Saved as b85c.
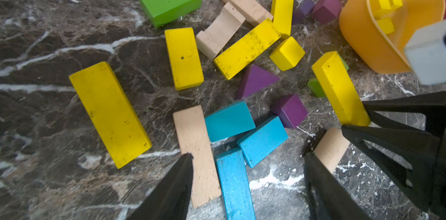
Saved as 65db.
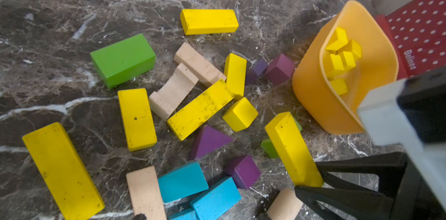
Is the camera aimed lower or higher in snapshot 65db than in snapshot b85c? higher
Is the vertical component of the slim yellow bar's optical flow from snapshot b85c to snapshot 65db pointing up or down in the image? down
